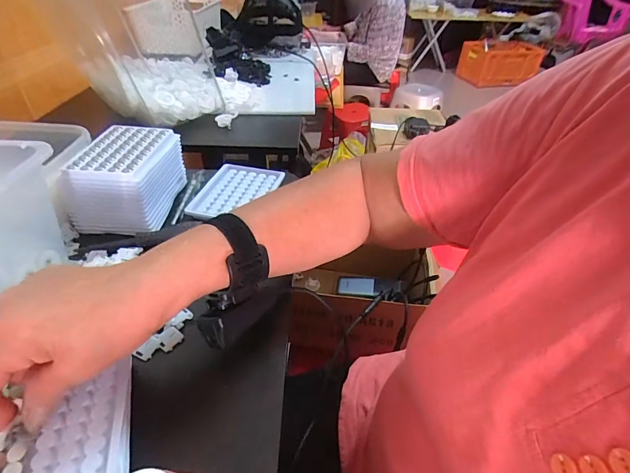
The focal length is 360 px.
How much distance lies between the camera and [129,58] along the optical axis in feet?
2.84

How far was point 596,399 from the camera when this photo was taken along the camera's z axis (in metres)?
0.18

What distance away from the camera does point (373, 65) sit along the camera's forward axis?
7.462 ft

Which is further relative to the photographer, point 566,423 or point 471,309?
point 471,309

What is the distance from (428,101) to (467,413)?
97.84 inches

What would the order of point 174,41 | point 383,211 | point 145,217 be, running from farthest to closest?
point 174,41 > point 145,217 > point 383,211

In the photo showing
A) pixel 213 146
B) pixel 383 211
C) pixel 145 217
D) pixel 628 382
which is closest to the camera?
pixel 628 382

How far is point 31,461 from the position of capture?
0.754ft

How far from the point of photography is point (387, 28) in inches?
90.71

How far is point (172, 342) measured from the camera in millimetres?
329

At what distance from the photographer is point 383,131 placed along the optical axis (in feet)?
4.42

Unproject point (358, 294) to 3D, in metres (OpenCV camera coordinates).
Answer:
(0.087, 0.116, 0.725)

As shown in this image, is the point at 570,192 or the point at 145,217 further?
the point at 145,217

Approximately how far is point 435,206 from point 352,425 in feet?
0.97

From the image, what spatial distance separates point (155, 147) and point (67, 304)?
0.926 feet

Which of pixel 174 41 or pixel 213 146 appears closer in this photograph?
pixel 213 146

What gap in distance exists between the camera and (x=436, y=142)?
0.30 metres

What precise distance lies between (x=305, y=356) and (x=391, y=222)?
39.0cm

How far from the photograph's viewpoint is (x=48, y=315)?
0.679 feet

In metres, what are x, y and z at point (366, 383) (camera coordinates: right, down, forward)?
(0.066, 0.189, 0.468)

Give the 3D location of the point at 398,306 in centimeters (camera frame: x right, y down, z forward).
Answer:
(13.3, 11.1, 58.0)

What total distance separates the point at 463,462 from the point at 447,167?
197 mm

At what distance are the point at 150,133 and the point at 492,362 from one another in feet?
1.52
